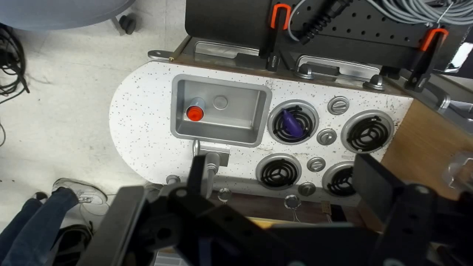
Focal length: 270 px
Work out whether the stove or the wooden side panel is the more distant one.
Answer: the stove
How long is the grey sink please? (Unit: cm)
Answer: ~25.3cm
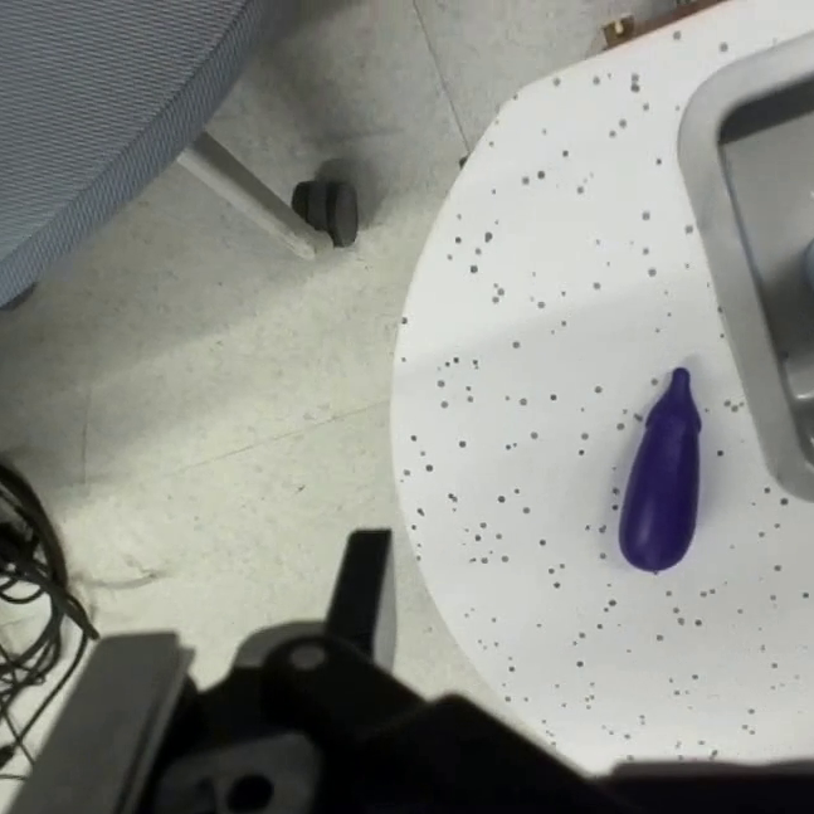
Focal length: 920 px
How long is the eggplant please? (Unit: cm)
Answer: ~8.0cm
